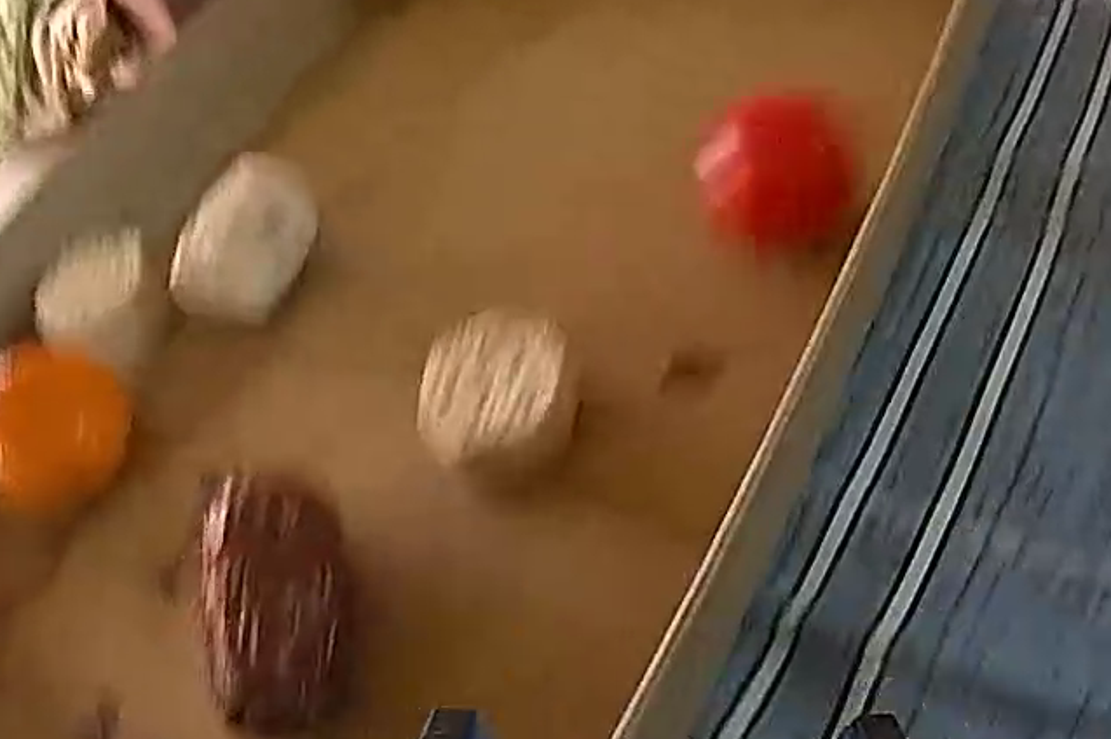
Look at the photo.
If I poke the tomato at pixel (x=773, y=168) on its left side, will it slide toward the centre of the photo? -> no
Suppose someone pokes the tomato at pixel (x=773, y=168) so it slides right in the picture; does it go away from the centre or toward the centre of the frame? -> away from the centre
